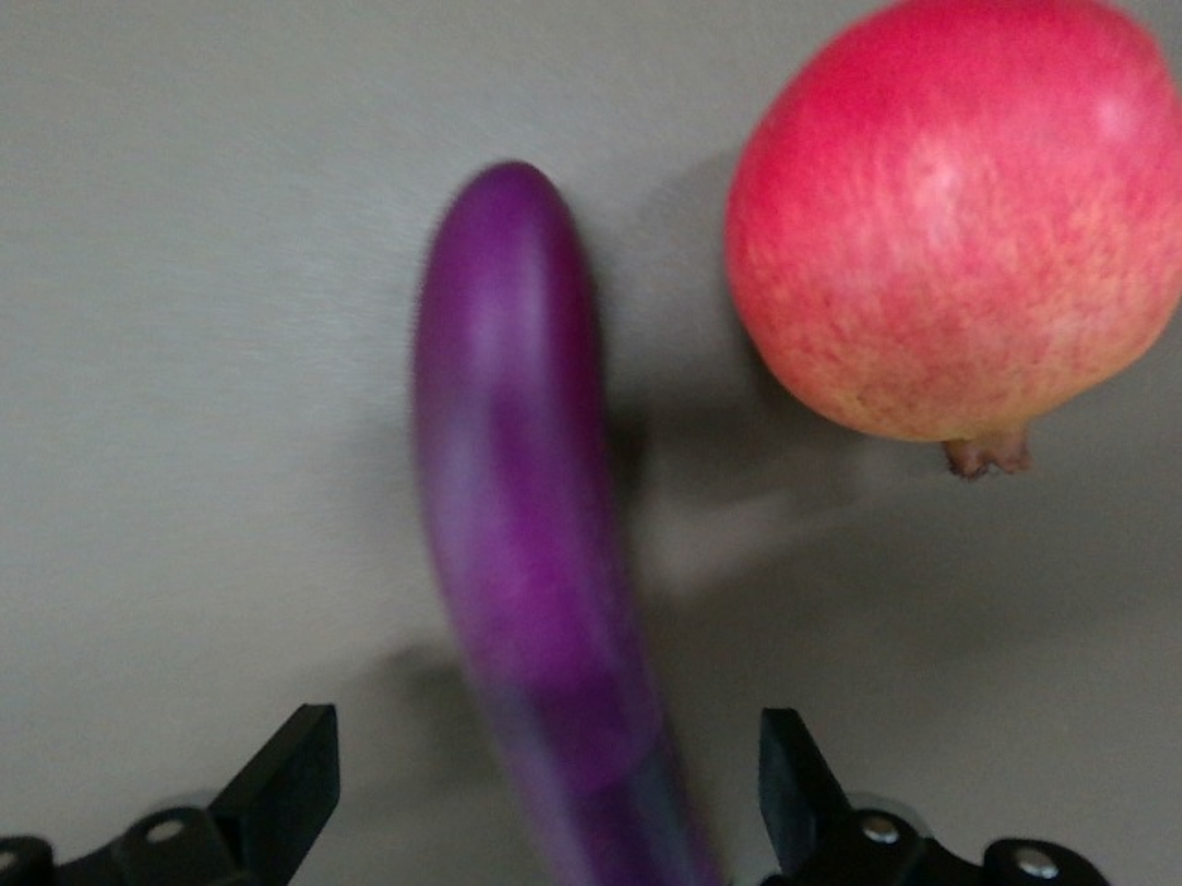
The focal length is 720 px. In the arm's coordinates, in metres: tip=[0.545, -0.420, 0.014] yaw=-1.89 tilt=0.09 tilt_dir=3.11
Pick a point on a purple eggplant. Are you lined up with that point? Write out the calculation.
Purple eggplant: pixel (510, 447)
Going straight down, the gripper lands at: (551, 721)
Offset right in the picture ≈ -0.005 m
Offset up in the picture ≈ 0.067 m
Picture right, in the arm's axes = (cos(yaw), sin(yaw)) = (cos(-1.89), sin(-1.89)) = (-0.314, -0.949)
Picture up, in the arm's axes = (-sin(yaw), cos(yaw)) = (0.949, -0.314)
Move = offset right × picture right + offset up × picture up = -0.005 × (-0.314, -0.949) + 0.067 × (0.949, -0.314) = (0.065, -0.016) m
Goal = tip + move = (0.545, -0.420) + (0.065, -0.016) = (0.610, -0.436) m
Length of the move = √(0.065² + (-0.016)²) = 0.067 m
Lined up (within 0.02 m)? 0.067 ≥ 0.02, so no
